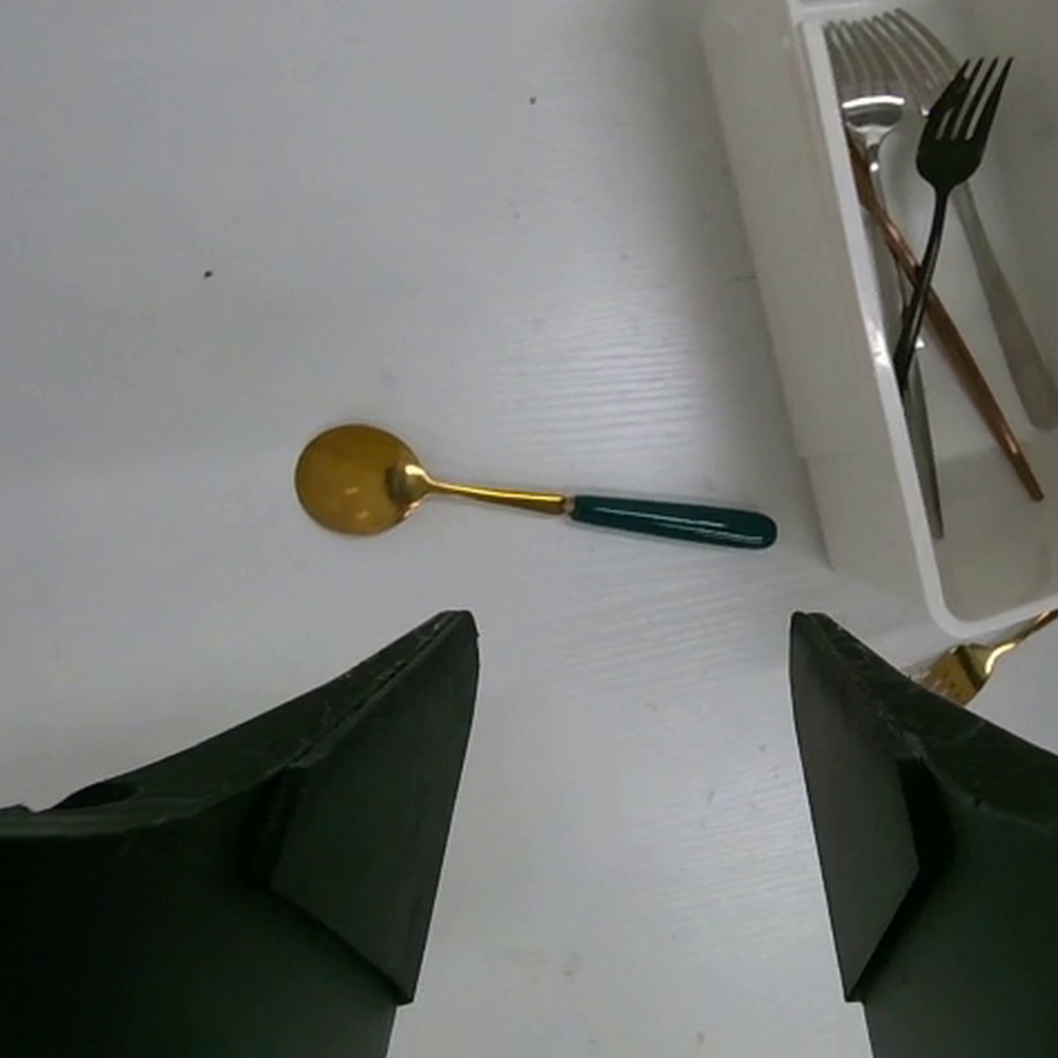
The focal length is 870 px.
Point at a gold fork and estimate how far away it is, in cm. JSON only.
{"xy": [958, 673], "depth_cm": 38.1}
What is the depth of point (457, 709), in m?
0.137
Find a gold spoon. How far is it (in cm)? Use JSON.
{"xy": [359, 479], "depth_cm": 32.3}
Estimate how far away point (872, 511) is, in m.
0.305
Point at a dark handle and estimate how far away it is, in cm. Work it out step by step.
Pixel: (731, 529)
Edges: (571, 509), (776, 533)
Span in pixels = √((776 − 571)² + (533 − 509)²) = 206 px
Physical span ≈ 8.4 cm
Distance from the camera = focal length × physical span ÷ span in pixels = 870 × 8.4 ÷ 206 = 35.5 cm
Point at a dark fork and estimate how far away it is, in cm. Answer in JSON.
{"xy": [963, 112], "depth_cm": 34.9}
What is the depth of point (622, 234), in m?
0.348
